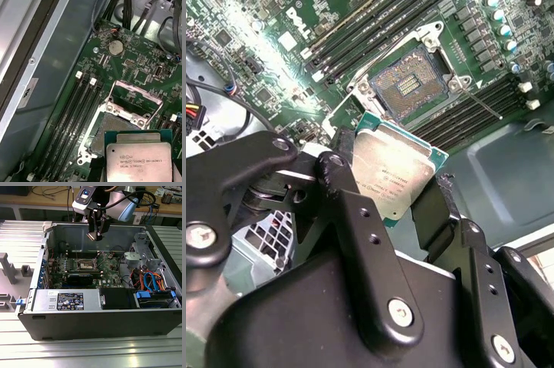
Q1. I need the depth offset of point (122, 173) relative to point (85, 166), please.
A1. -7.0 inches

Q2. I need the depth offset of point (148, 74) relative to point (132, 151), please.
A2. 6.4 inches

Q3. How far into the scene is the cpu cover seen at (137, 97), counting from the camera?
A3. 12.3 inches

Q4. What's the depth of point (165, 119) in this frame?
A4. 11.8 inches

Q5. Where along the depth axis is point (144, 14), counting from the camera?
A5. 12.7 inches

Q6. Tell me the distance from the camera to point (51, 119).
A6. 13.0 inches

